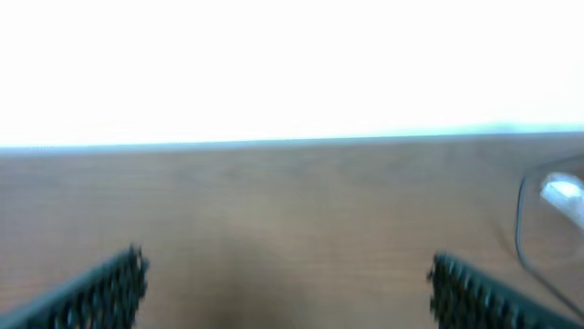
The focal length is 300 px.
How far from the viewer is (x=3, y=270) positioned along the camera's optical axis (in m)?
0.320

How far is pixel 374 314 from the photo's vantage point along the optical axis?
331 mm

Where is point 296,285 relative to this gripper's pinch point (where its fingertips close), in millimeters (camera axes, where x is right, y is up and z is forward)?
(3, -108, 252)

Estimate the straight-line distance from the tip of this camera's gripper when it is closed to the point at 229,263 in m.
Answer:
0.286

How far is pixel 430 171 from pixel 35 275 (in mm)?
596

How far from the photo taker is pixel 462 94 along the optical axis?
65.5cm

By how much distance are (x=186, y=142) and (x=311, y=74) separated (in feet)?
0.849

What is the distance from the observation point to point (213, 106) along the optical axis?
54.8cm

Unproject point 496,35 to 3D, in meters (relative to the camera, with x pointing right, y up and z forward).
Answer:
(0.400, 0.256, 0.579)

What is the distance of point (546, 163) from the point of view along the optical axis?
627 millimetres

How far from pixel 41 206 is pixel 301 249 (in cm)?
34.8

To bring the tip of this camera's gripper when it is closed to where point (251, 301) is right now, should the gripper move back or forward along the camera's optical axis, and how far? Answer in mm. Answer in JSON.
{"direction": "forward", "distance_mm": 231}

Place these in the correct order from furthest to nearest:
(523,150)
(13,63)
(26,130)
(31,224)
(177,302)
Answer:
(523,150) > (26,130) > (13,63) > (31,224) > (177,302)

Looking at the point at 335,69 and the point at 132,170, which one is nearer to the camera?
the point at 132,170

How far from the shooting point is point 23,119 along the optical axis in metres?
0.496

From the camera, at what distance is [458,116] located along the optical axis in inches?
27.26

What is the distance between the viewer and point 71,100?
494mm

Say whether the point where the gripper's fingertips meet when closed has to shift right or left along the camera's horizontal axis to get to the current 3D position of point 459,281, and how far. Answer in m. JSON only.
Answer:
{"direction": "right", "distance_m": 0.046}

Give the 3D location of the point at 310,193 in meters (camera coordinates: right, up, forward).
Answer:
(0.026, -0.044, 0.468)

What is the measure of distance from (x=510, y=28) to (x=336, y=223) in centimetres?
52.7

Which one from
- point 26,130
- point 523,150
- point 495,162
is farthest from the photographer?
point 523,150

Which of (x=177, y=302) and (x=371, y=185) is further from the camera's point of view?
(x=371, y=185)

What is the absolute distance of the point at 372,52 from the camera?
54.6cm

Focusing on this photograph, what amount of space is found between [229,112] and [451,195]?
424 mm

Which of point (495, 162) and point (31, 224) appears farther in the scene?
point (495, 162)

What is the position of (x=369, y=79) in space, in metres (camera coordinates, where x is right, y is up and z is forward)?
(0.146, 0.167, 0.581)

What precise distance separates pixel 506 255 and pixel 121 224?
0.531m
